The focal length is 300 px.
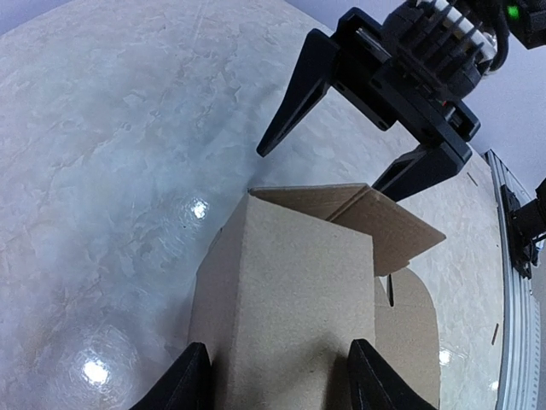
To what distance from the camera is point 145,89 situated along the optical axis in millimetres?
239

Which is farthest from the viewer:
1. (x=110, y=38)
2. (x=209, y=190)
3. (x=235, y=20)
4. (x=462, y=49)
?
(x=235, y=20)

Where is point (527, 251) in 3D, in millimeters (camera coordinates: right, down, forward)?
(444, 80, 392)

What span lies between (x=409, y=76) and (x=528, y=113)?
595 millimetres

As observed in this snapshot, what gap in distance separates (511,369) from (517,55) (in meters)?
0.545

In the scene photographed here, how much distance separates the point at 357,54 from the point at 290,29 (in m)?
0.315

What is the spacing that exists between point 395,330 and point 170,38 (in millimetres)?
366

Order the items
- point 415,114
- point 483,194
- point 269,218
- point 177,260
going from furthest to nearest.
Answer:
point 483,194
point 177,260
point 415,114
point 269,218

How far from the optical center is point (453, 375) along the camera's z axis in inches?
9.03

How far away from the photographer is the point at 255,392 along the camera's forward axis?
0.244ft

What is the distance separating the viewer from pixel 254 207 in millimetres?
105

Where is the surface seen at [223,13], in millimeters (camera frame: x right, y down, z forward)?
(-70, -268, 358)

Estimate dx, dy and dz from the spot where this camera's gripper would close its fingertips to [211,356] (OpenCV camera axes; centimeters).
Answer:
(-2.4, 0.3, 0.3)

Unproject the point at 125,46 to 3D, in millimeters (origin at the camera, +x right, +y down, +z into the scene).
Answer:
(-152, -163, 255)

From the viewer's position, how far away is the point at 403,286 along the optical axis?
0.251m

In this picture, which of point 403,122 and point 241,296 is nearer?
point 241,296

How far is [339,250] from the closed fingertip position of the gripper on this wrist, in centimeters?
4.5

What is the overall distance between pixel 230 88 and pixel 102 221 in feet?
0.593

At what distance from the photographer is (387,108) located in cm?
17.3

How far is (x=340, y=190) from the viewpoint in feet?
0.416

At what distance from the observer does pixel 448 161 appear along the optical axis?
139mm

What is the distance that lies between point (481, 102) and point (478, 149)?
0.122m

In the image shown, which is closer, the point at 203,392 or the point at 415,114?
the point at 203,392

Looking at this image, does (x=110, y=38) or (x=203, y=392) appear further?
(x=110, y=38)

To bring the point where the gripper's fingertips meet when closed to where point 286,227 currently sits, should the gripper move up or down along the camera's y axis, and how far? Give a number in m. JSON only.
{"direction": "up", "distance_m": 0.043}

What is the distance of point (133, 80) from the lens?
0.238 m

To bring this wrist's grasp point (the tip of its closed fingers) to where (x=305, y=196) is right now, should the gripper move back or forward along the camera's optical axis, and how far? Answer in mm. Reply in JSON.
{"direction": "forward", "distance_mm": 32}
